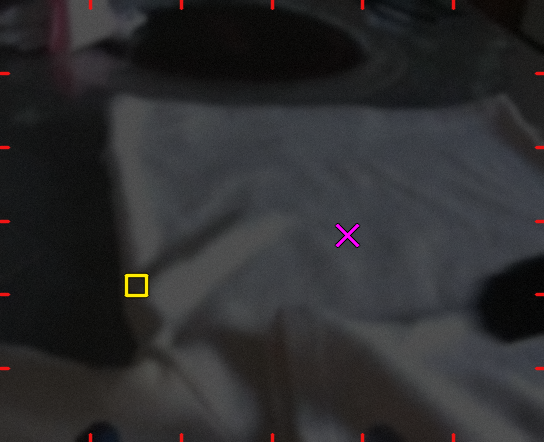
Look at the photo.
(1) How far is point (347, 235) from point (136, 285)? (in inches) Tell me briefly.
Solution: Straight line: 4.1 inches.
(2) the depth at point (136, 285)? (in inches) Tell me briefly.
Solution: Estimated at 9.5 inches.
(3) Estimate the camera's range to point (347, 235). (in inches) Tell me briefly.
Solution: It's roughly 11.4 inches from the lens.
